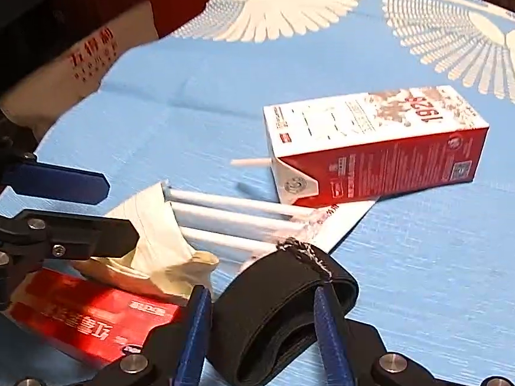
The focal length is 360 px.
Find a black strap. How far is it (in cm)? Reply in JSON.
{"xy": [263, 317], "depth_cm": 12.4}
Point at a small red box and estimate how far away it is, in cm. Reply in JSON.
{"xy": [355, 147], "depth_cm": 16.6}
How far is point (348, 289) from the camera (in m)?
0.144
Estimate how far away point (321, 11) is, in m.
0.342
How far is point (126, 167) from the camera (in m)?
0.241
